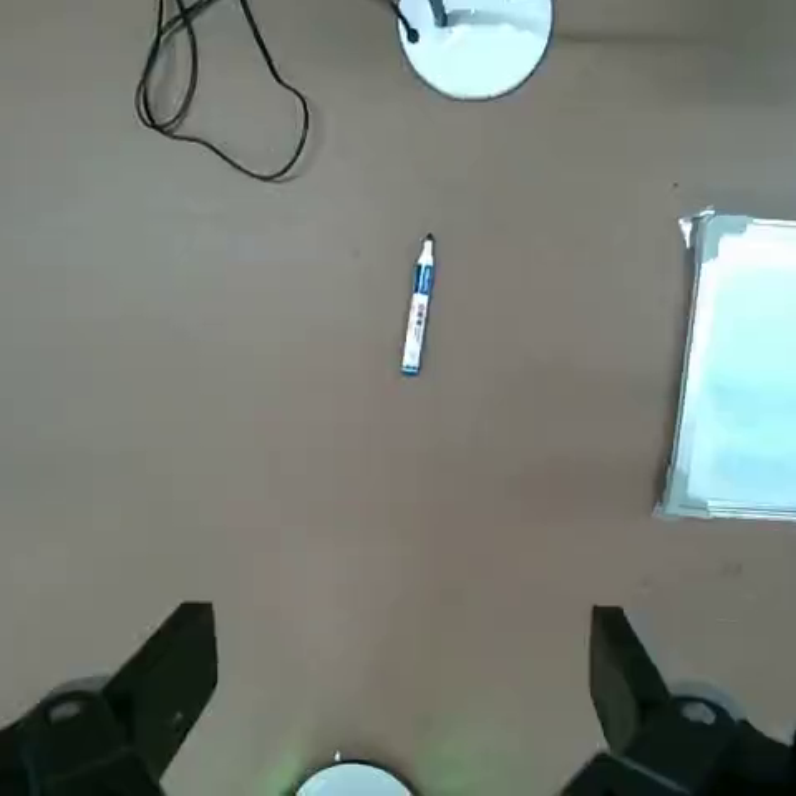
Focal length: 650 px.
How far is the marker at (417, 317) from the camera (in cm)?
62.7
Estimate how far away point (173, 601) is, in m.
0.683
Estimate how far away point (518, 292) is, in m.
0.627
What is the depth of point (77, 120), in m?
0.605
